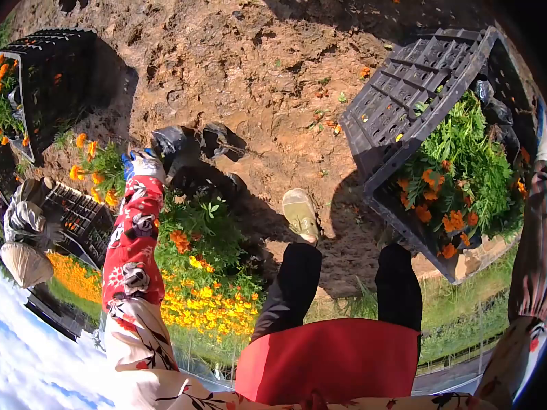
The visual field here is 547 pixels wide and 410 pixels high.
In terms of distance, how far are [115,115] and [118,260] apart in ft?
1.656

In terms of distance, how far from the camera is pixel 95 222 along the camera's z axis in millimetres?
742

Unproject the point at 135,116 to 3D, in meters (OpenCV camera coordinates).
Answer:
(-0.384, -0.263, 0.464)

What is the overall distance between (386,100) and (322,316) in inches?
45.03

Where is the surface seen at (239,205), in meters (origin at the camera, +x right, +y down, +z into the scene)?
(-0.100, 0.001, 0.613)

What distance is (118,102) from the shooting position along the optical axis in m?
0.432

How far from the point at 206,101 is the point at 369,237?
2.195 feet

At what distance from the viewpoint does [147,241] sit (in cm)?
28.9

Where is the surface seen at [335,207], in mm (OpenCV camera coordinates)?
(192, 5, 623)

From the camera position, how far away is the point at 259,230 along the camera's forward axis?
756mm

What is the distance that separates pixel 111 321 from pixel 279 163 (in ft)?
1.644

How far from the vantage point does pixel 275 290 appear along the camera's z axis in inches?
20.94

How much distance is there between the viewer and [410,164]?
0.243 meters

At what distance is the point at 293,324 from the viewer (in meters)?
0.492

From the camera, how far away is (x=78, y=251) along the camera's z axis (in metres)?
0.811

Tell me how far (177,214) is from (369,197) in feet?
1.450

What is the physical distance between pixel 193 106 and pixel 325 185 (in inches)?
16.00

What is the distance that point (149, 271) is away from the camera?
25.6 cm
